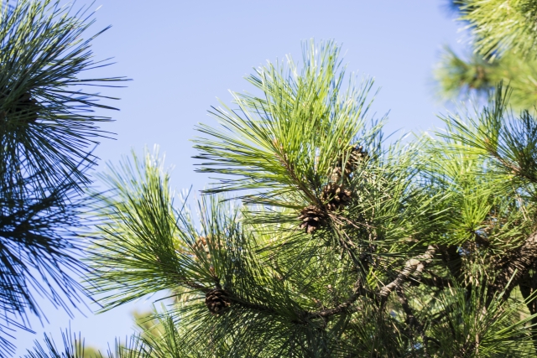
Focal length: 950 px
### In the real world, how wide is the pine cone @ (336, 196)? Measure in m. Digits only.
0.05

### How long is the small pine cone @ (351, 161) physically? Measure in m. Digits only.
0.07

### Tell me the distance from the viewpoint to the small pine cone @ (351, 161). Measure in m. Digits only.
1.49

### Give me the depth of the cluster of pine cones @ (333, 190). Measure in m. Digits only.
1.42

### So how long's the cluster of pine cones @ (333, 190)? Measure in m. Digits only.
0.15

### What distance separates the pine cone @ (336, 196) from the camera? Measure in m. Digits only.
1.41

